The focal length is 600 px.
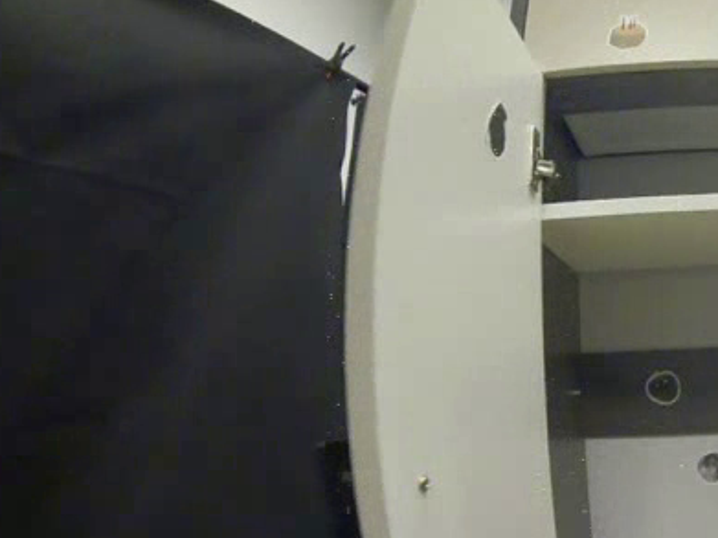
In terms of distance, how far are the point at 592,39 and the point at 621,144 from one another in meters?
0.213

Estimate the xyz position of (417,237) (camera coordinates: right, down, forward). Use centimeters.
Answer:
(2.6, -1.5, 26.5)

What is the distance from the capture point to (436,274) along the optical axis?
0.277 m

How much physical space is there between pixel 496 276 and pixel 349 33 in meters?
1.586

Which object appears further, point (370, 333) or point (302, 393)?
point (302, 393)

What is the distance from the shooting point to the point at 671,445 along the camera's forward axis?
0.582 metres

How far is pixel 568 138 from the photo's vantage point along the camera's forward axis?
1.979 feet

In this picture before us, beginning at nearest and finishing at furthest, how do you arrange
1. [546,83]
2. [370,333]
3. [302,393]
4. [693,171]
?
1. [370,333]
2. [546,83]
3. [693,171]
4. [302,393]

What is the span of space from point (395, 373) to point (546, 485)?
0.232m

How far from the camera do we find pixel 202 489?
81.7 cm

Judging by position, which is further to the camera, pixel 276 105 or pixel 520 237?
pixel 276 105

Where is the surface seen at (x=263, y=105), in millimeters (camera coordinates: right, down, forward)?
(-199, -312, 1004)

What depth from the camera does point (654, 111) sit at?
521 millimetres

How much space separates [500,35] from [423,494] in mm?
318

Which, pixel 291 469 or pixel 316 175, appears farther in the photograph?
pixel 316 175

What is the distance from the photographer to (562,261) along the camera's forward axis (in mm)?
604

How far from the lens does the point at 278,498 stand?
90.1 centimetres

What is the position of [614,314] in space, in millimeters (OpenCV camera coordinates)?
(295, 60, 641)

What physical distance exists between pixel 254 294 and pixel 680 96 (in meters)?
0.702

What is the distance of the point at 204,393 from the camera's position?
862 mm

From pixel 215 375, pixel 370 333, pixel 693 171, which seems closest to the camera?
pixel 370 333

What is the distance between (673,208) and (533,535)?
292 millimetres

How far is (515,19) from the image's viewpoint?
1.672 ft
